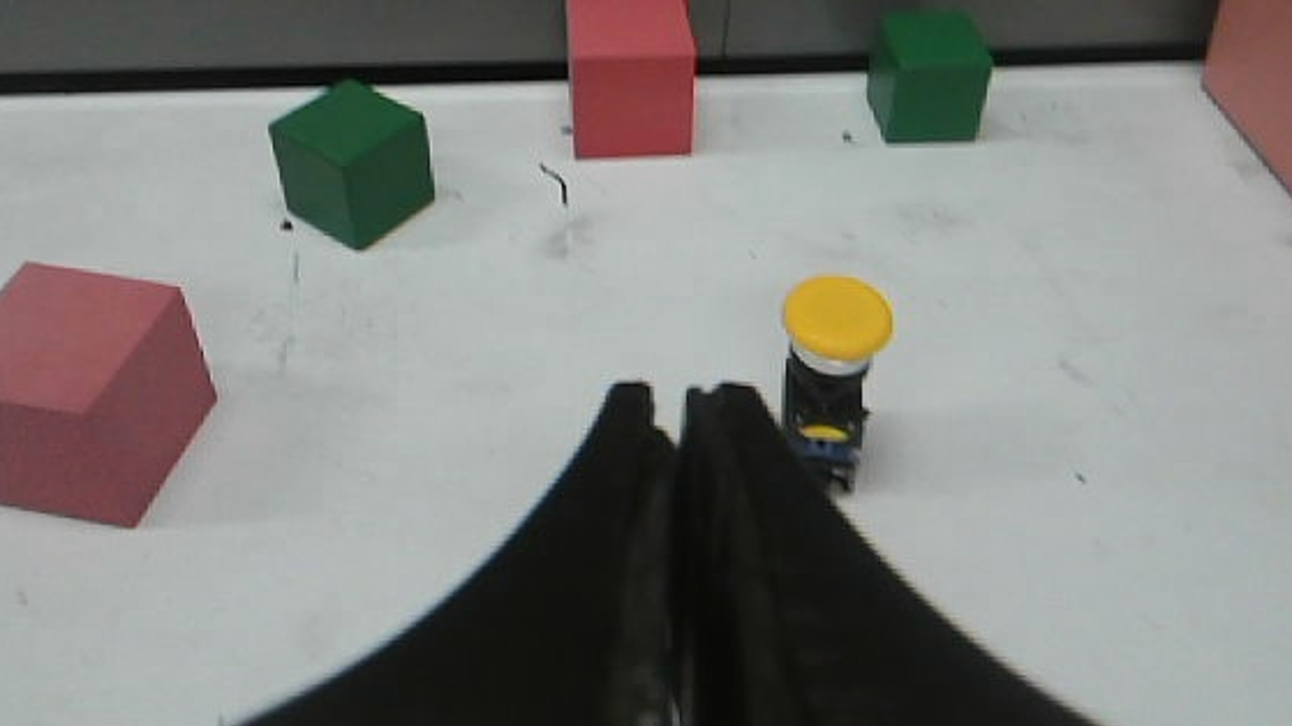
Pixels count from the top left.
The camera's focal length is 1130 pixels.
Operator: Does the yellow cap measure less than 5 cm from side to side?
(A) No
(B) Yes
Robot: B
